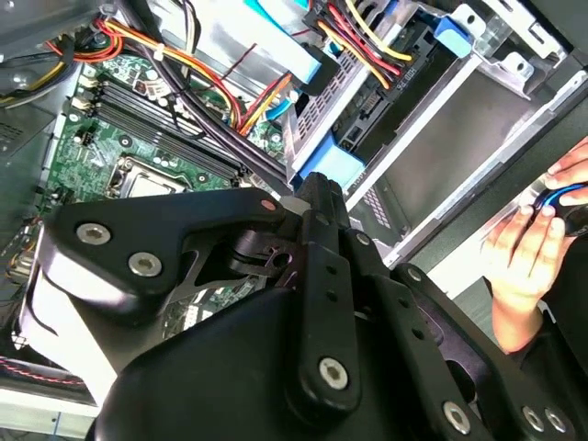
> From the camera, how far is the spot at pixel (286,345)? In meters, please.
about 0.073 meters
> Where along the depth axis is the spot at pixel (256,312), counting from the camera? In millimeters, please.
about 78 millimeters
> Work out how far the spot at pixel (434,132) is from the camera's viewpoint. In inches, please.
about 10.8 inches
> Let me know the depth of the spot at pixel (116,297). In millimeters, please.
about 67 millimeters
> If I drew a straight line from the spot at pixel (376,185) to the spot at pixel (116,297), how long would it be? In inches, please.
about 10.4 inches
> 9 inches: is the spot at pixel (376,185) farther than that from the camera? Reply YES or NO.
YES
